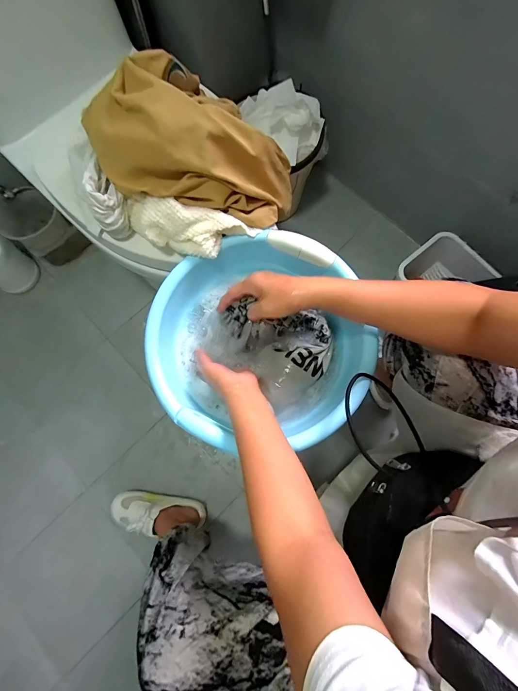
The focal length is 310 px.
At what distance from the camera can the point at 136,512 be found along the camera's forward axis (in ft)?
2.563

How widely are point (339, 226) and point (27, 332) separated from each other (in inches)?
41.73

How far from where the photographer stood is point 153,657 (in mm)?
383

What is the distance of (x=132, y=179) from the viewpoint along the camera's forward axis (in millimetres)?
450

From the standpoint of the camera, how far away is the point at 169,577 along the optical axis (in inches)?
19.95

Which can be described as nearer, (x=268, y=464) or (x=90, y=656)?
(x=268, y=464)

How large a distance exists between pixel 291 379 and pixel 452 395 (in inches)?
9.04

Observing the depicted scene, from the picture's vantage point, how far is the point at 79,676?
0.788 meters

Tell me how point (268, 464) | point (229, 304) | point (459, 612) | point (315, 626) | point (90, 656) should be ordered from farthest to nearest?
1. point (90, 656)
2. point (229, 304)
3. point (268, 464)
4. point (315, 626)
5. point (459, 612)

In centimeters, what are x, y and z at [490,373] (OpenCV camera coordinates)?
(29.6, 3.6, 39.6)

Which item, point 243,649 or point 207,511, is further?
point 207,511

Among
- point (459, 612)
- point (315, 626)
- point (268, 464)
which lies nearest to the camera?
point (459, 612)

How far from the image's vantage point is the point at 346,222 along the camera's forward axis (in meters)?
1.050

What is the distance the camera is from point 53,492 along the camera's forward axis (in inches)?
34.12

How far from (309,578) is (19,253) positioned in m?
1.116

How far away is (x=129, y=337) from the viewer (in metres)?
0.974

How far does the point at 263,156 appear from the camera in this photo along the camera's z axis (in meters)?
0.457

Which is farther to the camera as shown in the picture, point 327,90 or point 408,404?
point 327,90

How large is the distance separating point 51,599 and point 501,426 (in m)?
1.114

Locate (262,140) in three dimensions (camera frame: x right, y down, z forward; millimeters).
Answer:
(5, -293, 443)

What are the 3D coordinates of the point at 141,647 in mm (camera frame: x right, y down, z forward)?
(-155, 398, 408)

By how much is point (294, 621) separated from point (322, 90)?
3.943 feet

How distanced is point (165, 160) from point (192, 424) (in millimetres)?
369
